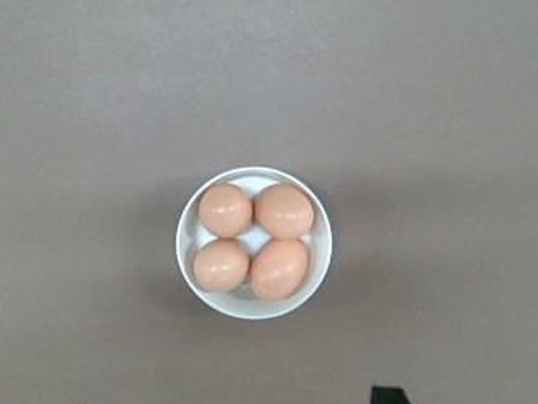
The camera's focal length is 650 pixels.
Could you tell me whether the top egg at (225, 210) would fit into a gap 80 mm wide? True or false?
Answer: true
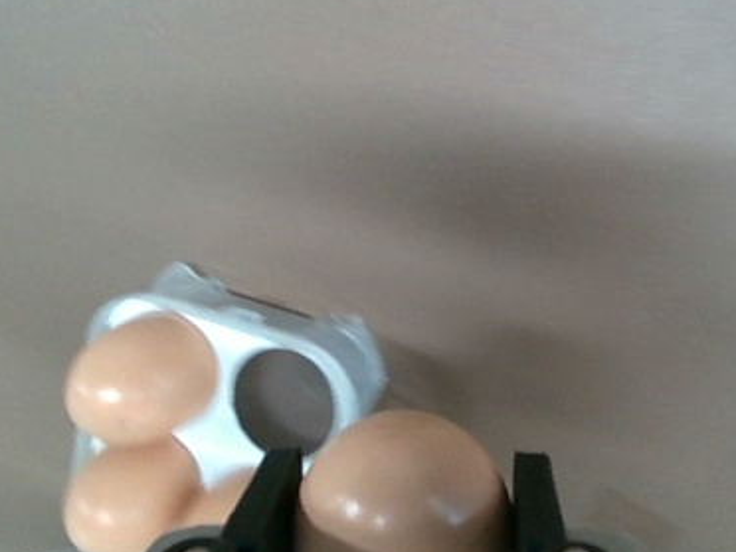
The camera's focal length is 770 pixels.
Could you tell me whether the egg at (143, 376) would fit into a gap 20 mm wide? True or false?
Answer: false
